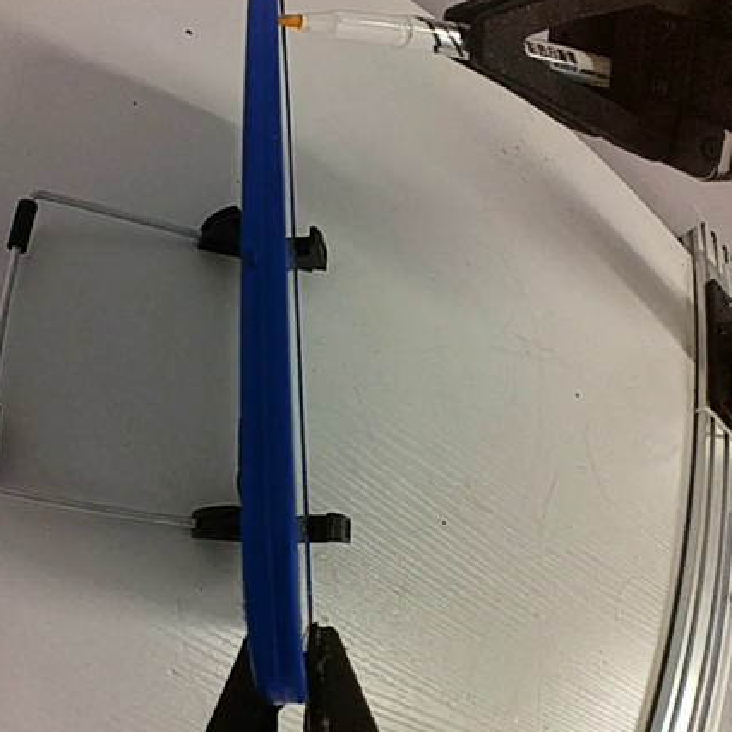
How far must you still advance to be level with the marker seen at column 352, row 26, in cm? Just the number.
9
What left/right and up/down correction puts the marker seen at column 352, row 26 dead ahead of the jaws, in cm?
right 1 and up 10
